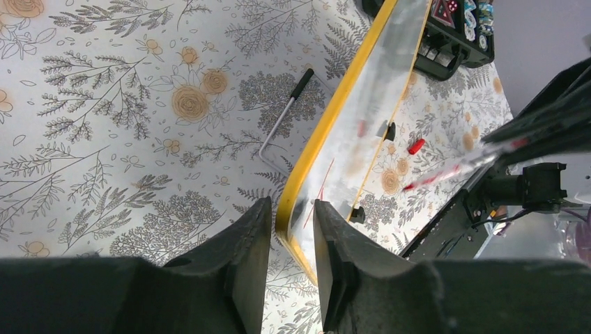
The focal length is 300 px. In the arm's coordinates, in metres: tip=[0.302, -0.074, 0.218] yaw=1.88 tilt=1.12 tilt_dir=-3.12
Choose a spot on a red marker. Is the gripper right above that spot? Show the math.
Red marker: pixel (415, 147)
Where the gripper would land: (292, 207)
Error right in the image ≈ 0.361 m
Error up in the image ≈ 0.120 m
Image right, in the arm's axes = (cos(yaw), sin(yaw)) = (cos(1.88), sin(1.88)) = (-0.304, 0.953)
Image up, in the arm's axes = (-sin(yaw), cos(yaw)) = (-0.953, -0.304)
Move = error right * image right + error up * image up = 0.361 * (-0.304, 0.953) + 0.120 * (-0.953, -0.304) = (-0.224, 0.308) m
Goal = tip + move = (0.302, -0.074) + (-0.224, 0.308) = (0.078, 0.234) m
Length of the move = sqrt((-0.224)^2 + 0.308^2) = 0.381 m
Lined up (within 0.02 m)? 0.381 >= 0.02, so no
